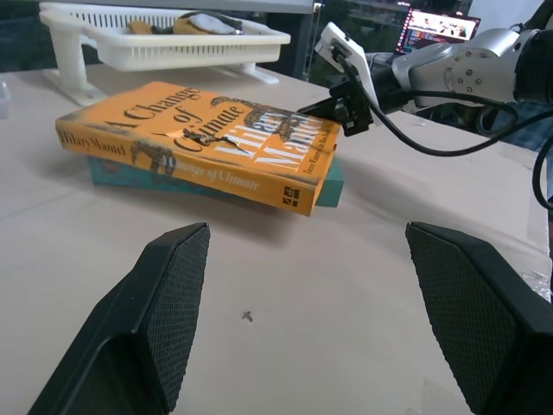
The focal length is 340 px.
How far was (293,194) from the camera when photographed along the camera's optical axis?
10.24 inches

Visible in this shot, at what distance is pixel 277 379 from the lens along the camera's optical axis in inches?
7.24

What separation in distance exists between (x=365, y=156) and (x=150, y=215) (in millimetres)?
289

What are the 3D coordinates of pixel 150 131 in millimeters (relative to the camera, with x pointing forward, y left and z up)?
(283, 106, 65)

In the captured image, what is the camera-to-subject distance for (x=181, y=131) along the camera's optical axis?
11.48 inches

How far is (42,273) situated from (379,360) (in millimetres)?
220

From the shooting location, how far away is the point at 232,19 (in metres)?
0.64

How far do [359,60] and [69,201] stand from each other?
0.29 meters

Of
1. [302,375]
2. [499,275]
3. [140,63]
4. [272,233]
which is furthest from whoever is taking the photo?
[140,63]

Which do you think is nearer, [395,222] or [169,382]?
[169,382]

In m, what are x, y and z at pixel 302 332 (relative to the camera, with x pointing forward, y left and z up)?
(0.211, -0.016, -0.076)

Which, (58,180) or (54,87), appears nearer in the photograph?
(58,180)

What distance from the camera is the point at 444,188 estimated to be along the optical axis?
41.1 cm

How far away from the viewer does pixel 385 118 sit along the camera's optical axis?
1.124 feet

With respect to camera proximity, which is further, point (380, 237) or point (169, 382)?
point (380, 237)

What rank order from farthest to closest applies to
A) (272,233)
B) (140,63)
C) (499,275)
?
(140,63)
(272,233)
(499,275)

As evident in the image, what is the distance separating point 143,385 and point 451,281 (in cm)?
6.9

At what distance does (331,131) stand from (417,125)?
34.8 centimetres

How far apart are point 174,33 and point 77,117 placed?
367 millimetres

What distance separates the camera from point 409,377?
0.640 feet

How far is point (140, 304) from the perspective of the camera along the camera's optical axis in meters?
0.06

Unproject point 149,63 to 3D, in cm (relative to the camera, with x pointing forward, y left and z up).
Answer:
(46.5, 17.5, 20.2)

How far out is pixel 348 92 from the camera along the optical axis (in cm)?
35.1
